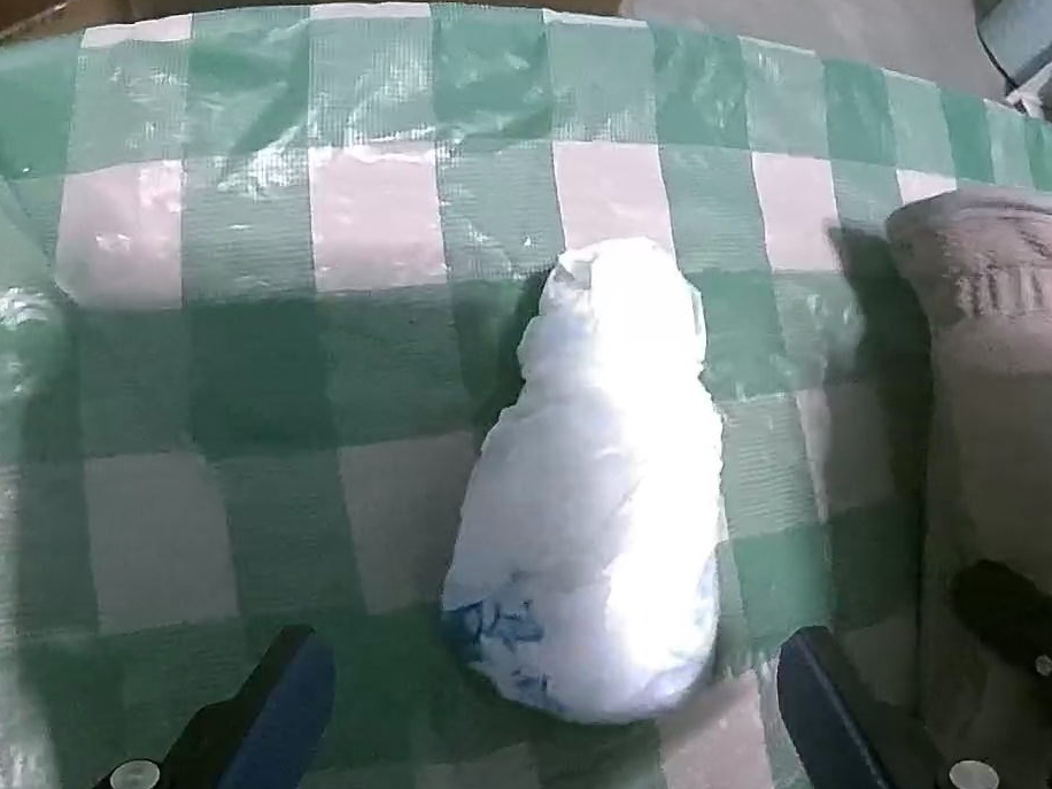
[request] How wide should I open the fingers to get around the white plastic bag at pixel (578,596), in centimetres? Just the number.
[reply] 4.7
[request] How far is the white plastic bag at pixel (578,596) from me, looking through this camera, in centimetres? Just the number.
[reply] 11.8
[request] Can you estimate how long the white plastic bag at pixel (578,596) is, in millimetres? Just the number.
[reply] 91
